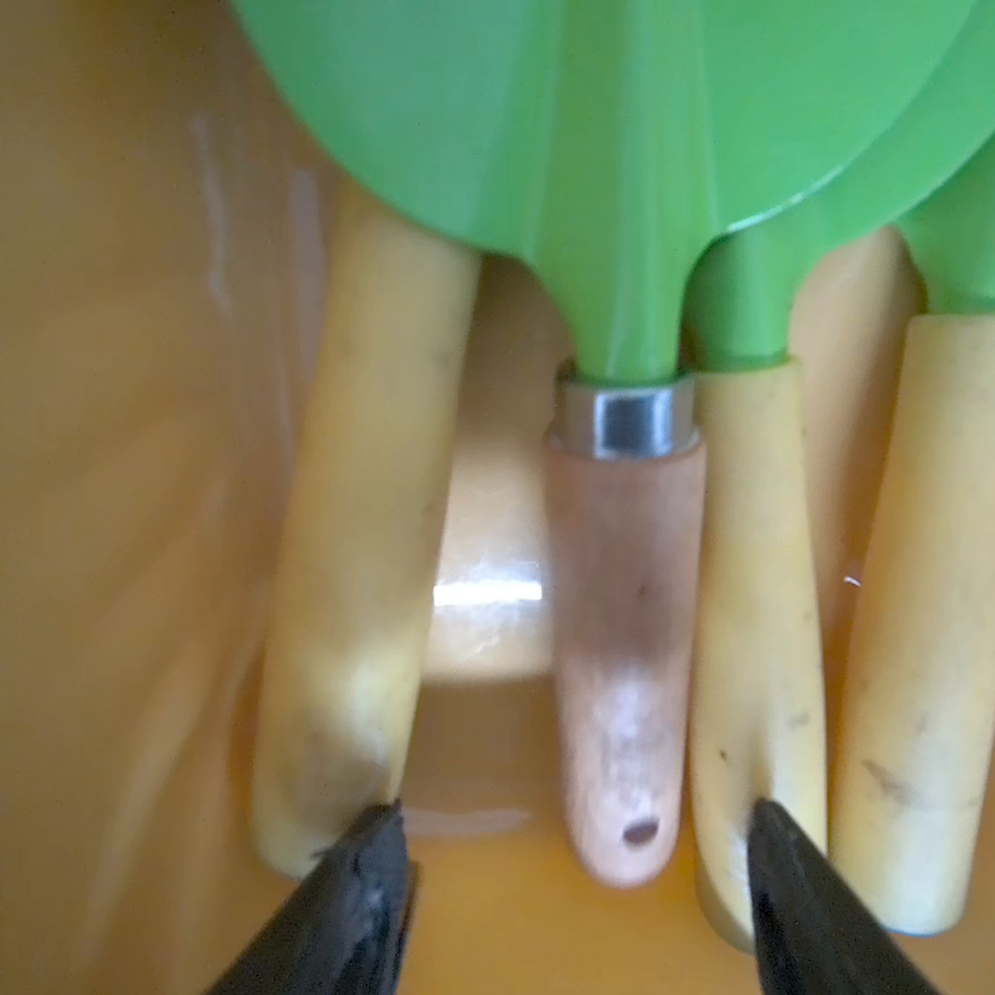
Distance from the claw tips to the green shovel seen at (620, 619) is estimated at 4 cm.
